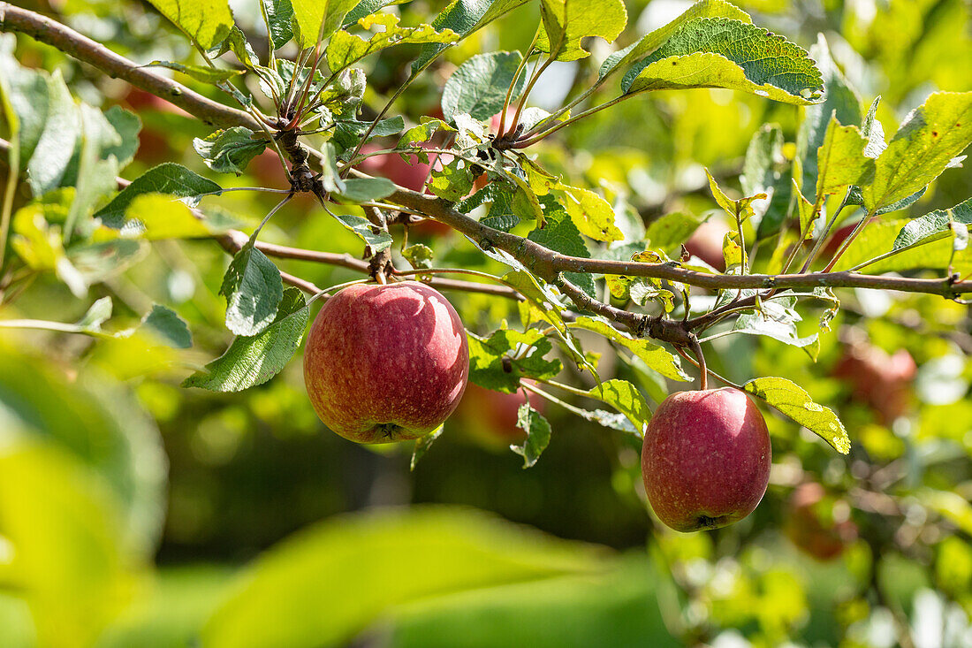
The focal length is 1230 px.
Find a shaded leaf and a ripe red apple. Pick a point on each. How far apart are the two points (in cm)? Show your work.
Shaded leaf: at (156, 185), depth ~ 51.4 cm
Ripe red apple: at (386, 361), depth ~ 52.8 cm
Offset in the image plane ~ 12.0 cm
Depth offset = 52.8 - 51.4 = 1.4 cm
Total distance = sqrt(offset in the image plane**2 + depth offset**2) = sqrt(12.0**2 + 1.4**2) = 12.1 cm
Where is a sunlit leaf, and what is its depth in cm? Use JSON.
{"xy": [728, 62], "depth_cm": 49.5}
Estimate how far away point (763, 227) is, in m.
0.670
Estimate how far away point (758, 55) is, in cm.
51.4
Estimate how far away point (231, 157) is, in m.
0.525
